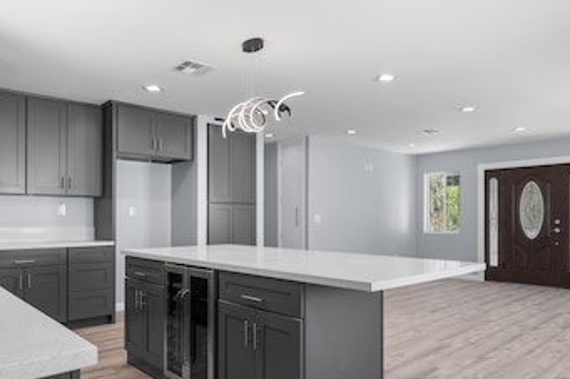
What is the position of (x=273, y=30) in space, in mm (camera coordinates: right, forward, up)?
(-76, 3239, 1051)

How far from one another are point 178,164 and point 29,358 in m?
5.22

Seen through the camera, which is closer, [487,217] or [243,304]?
[243,304]

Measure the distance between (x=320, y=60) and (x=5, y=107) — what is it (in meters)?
3.17

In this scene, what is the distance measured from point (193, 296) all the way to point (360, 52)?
218cm

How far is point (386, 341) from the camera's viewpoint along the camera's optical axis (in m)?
4.25

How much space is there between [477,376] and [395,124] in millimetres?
3842

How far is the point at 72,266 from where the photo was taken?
15.4ft

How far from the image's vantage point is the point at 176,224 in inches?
235

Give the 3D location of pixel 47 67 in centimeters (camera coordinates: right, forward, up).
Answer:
(-197, 405, 100)

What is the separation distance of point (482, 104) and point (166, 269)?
3.90 metres

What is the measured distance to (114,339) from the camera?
434 cm

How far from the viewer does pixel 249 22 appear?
3107 mm

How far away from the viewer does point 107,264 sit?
4922 millimetres

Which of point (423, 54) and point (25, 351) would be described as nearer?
point (25, 351)

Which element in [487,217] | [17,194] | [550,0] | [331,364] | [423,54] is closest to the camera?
[331,364]

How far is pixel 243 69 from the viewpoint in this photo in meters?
4.08

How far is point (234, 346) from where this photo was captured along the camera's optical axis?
248cm

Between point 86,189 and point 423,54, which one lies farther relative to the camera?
point 86,189

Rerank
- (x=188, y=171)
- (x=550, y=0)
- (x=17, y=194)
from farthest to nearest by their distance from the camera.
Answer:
(x=188, y=171) > (x=17, y=194) > (x=550, y=0)

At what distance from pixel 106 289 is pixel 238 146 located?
2.37 meters

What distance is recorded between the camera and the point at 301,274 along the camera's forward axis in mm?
2057

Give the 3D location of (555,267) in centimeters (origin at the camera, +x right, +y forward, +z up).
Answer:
(420, 723, -123)
